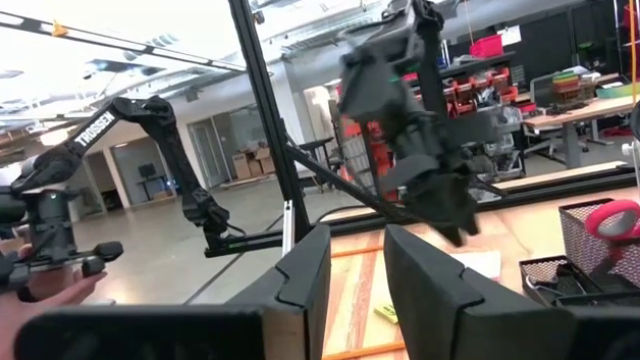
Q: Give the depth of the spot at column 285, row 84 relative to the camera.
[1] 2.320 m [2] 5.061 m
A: 2
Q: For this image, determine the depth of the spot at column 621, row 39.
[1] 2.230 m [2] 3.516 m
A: 2
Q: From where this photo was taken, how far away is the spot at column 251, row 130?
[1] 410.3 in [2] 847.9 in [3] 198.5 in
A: 3
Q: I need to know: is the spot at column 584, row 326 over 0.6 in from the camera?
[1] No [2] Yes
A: 2
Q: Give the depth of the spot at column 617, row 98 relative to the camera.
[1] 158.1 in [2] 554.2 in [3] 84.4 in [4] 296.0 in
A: 3
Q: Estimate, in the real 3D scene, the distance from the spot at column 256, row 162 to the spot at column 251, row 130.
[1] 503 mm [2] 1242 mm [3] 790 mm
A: 1
